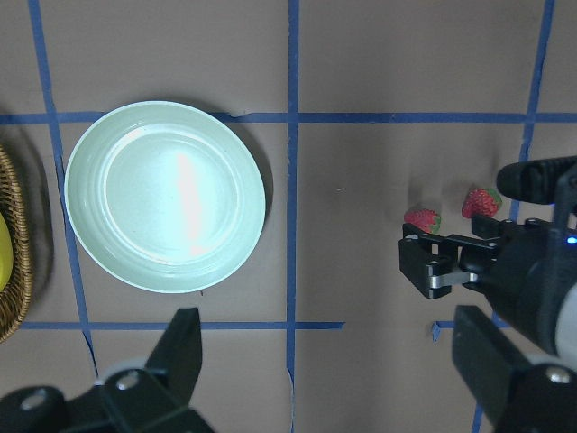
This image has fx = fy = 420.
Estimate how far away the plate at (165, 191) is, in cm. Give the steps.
Physical size ≈ 19.7 cm
Edges: (65, 197), (264, 197)
Size in pixels = 264 - 65 = 199 px
Depth = focal length * physical size / size in pixels = 420 * 19.7 / 199 = 41.6 cm
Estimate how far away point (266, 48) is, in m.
0.400
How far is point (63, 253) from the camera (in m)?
0.461
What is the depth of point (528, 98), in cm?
41.8
